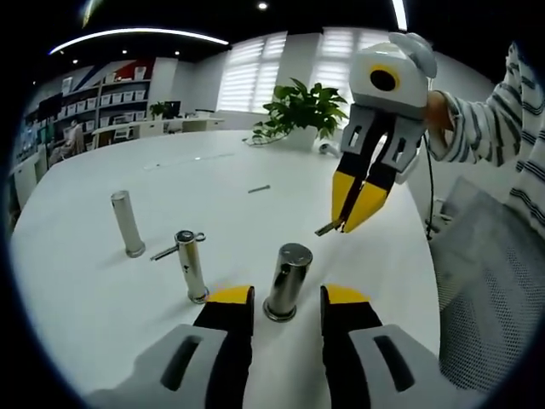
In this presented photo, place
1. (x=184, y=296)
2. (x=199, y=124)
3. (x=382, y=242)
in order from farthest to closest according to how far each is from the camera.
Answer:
(x=199, y=124)
(x=382, y=242)
(x=184, y=296)

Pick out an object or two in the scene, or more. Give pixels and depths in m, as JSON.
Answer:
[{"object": "spare cotter pin", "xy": [259, 189], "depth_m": 0.328}]

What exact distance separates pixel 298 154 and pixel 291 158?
114mm

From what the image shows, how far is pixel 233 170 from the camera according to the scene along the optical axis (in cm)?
39.9

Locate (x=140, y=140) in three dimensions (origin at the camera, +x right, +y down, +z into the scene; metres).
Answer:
(-0.715, -0.333, 0.626)

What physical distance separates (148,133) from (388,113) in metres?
2.944

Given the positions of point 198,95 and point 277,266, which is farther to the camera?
point 198,95

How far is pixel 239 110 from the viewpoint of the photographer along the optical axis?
3.171m

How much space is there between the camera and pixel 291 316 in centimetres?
12.3

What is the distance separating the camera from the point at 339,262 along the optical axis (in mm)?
194

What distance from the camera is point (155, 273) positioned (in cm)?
12.6

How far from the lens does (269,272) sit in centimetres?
16.5

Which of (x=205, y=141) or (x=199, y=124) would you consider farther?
(x=199, y=124)

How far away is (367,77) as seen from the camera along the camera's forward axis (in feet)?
0.377

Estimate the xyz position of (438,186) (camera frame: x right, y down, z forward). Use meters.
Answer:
(1.962, -0.271, 1.655)

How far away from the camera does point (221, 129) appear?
2.923 metres

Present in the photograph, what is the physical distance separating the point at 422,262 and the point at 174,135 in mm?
1113

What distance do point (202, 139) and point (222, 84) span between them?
368.2 centimetres
